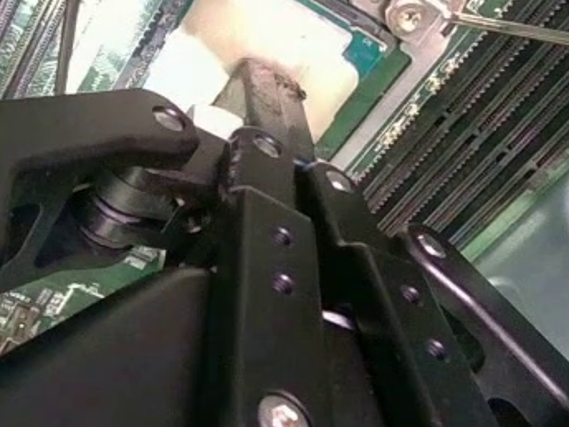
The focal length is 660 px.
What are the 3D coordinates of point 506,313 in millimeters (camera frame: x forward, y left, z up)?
(116, -37, -16)

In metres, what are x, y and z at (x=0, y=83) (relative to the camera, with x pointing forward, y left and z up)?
(0.154, 0.070, 0.032)

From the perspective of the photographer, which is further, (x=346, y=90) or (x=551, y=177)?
(x=551, y=177)

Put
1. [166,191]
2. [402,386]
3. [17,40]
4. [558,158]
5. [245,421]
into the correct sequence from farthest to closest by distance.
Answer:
[558,158] > [17,40] > [166,191] > [402,386] > [245,421]

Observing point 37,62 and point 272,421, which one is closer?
point 272,421

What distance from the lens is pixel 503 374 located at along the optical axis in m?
0.11

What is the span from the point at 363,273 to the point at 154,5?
0.273 ft

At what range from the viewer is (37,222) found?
0.307 ft

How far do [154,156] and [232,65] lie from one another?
55 millimetres

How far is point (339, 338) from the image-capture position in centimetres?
9.3

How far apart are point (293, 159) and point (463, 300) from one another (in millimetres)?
38

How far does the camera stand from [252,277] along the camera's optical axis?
0.265ft

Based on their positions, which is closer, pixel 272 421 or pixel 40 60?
pixel 272 421

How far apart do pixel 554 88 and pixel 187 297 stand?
125 millimetres

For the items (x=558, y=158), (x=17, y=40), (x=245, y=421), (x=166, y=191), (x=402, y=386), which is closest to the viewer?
(x=245, y=421)

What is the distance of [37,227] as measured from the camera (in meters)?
0.09

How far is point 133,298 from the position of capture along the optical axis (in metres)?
0.08

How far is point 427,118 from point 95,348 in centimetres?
12.4

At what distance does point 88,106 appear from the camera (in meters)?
0.10

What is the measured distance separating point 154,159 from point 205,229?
14 millimetres

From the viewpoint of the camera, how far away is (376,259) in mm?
102

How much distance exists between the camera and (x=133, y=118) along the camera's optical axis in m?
0.10

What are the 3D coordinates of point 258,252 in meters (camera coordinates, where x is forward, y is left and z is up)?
(0.086, 0.003, -0.005)
